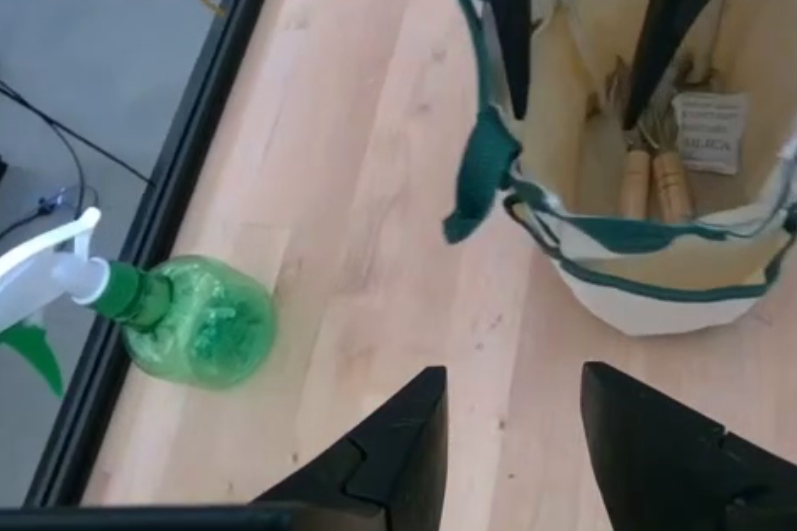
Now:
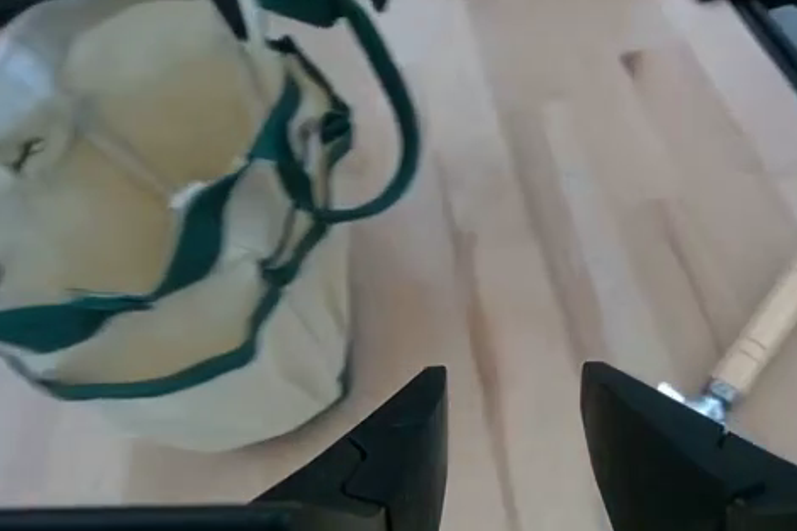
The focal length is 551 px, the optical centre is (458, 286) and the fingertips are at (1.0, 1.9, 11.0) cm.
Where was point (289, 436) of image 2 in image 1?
[672, 339]
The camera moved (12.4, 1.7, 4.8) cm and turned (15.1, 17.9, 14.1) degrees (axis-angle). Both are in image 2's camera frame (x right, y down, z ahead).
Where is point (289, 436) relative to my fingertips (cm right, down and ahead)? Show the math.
Same point in image 1: (672, 339)
Lens distortion: small
Without the rotation = (672, 339) rotated by (-15.1, -17.9, -14.1) degrees = (520, 450)
Disparity in x = 520 - 289 = 231 px
Pixels from centre = 520 - 458 = 62 px
Depth = (focal length * move right - pixels from centre * move ahead) / disparity = (551 * 12.4 - 62 * 4.8) / 231 = (6832.4 - 297.6) / 231 = 6534.8 / 231 = 28.3 cm
Right of the camera = (x - centre x) * depth / focal length = (289 - 458) * 28.3 / 551 = -8.7 cm
Down from the camera = (y - centre y) * depth / focal length = (436 - 286) * 28.3 / 551 = 7.7 cm
Offset = (right, down, depth) - fingertips = (-8.7, 7.7, 28.3) - (1.0, 1.9, 11.0) = (-9.7, 5.8, 17.3) cm
Would the fingertips close on that exact spot? no
